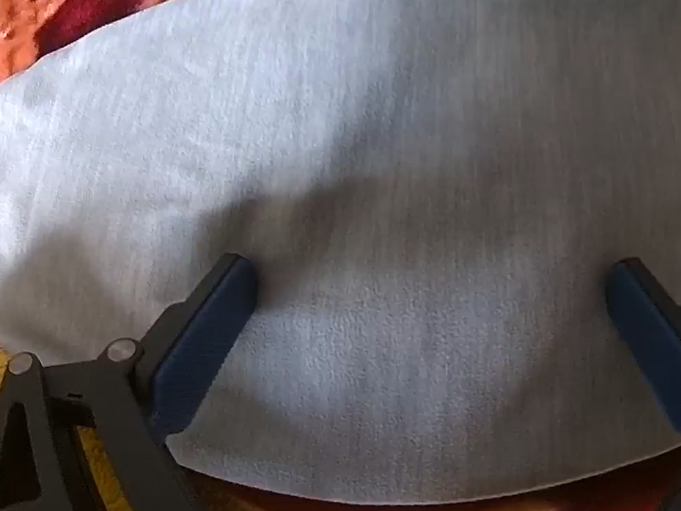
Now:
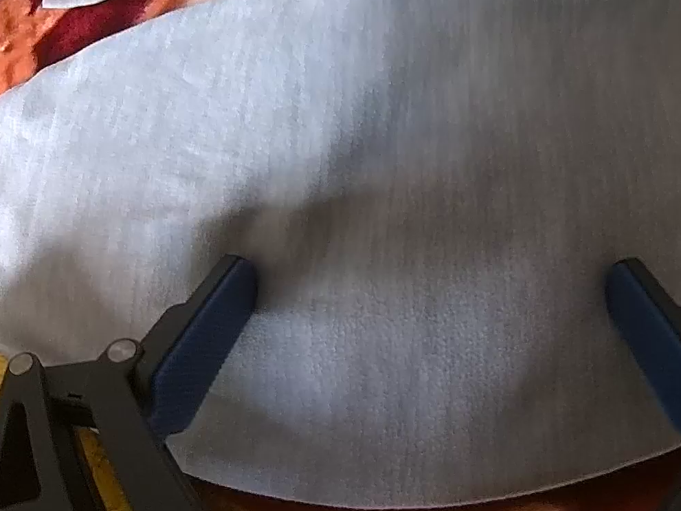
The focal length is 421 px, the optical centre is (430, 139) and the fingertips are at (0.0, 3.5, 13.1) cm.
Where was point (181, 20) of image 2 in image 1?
[183, 7]
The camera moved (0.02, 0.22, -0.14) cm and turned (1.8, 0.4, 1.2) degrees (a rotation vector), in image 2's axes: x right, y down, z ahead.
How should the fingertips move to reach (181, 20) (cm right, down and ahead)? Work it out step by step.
Same point in image 1: (183, 7)
Lens distortion: too large to triangulate
Depth: about 14.2 cm
Right of the camera: about -10.0 cm
Down from the camera: about -4.7 cm
From the fingertips = (right, down, depth) - fingertips = (-10.0, -4.7, 14.2) - (0.0, 3.5, 13.1) = (-10.0, -8.2, 1.1) cm
Would the fingertips close on that exact spot? no
